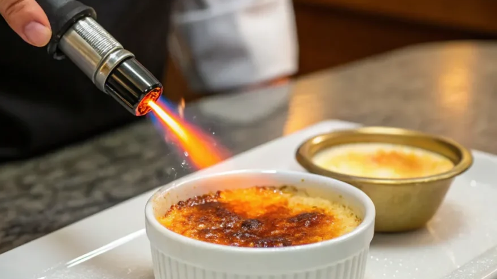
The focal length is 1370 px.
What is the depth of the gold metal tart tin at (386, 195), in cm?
62.4
